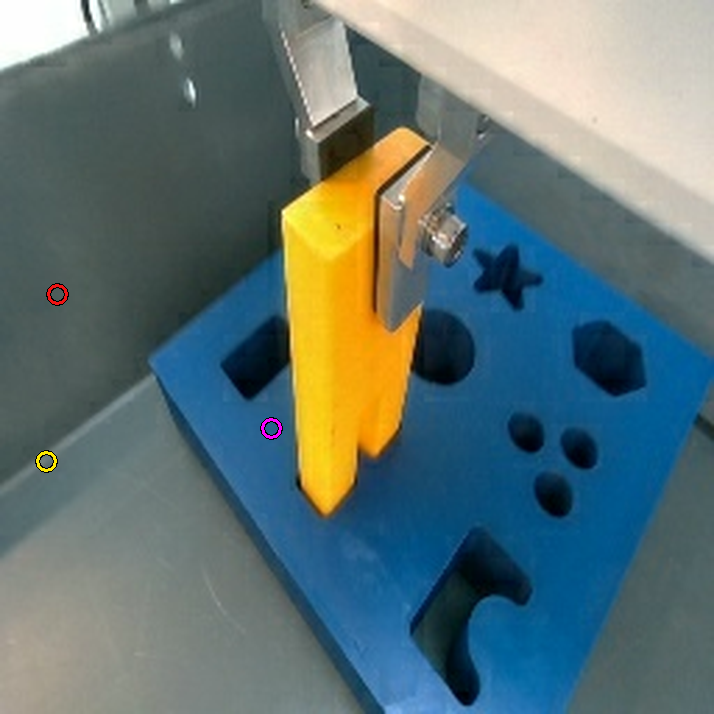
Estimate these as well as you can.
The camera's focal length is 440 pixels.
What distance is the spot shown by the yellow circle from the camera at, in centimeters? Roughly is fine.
27

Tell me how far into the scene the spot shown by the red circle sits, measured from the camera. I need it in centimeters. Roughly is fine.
25

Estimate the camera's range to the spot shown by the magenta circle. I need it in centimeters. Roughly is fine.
22

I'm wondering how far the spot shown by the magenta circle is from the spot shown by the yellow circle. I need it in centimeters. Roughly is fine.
16

